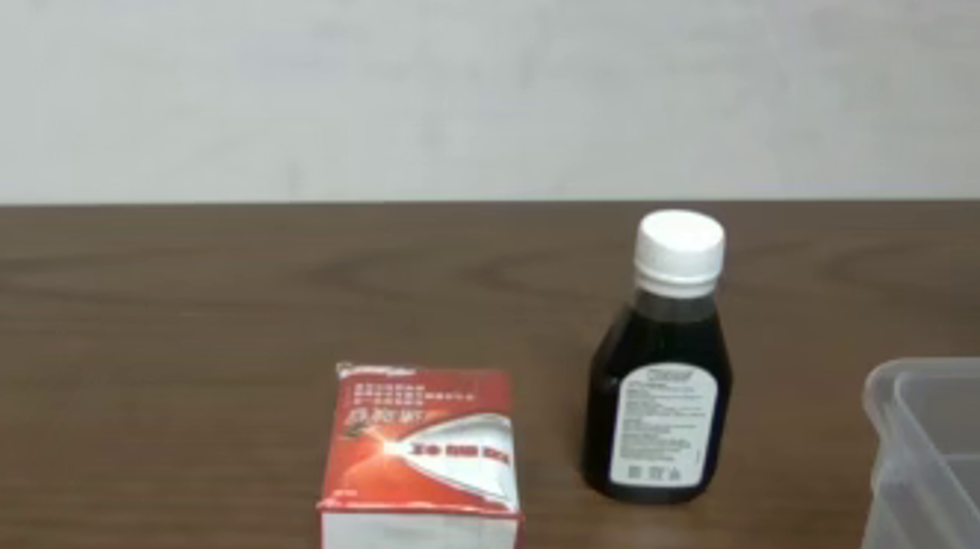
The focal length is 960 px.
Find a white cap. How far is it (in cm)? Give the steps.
Position in the image: (677, 234)
Endpoints: (636, 253), (721, 253)
Apparent span = 721 - 636 = 85 px
Physical span ≈ 2.9 cm
Distance = focal length * physical span / apparent span = 960 * 2.9 / 85 = 32.8 cm
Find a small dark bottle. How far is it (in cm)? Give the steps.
Position in the image: (659, 367)
Endpoints: (600, 347), (728, 368)
Apparent span = sqrt((728 - 600)^2 + (368 - 347)^2) = 130 px
Physical span ≈ 4.6 cm
Distance = focal length * physical span / apparent span = 960 * 4.6 / 130 = 34.0 cm
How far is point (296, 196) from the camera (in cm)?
60.2
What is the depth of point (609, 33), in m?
0.567
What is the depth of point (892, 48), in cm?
58.6
